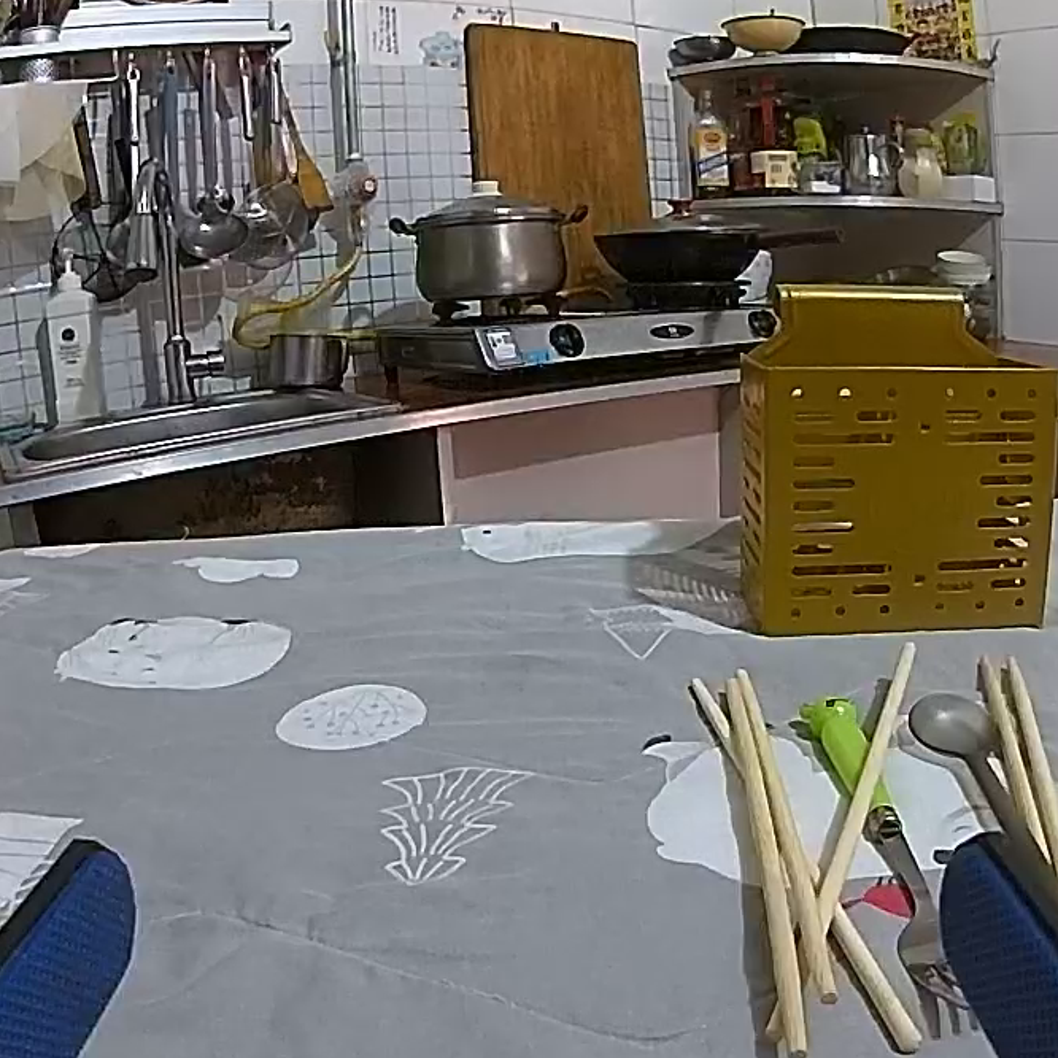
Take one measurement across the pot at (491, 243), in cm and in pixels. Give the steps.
Physical size ≈ 24.2 cm
Edges: (414, 256), (566, 241)
Size in the image = √((566 − 414)² + (256 − 241)²) = 153 px
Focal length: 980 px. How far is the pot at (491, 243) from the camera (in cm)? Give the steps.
Distance = focal length × physical size / size in the image = 980 × 24.2 / 153 = 155.0 cm
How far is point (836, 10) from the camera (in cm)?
215.7
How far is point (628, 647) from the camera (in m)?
0.451
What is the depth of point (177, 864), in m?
0.292
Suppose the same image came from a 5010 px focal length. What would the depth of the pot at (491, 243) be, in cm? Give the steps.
Distance = focal length × physical size / size in the image = 5010 × 24.2 / 153 = 792.4 cm
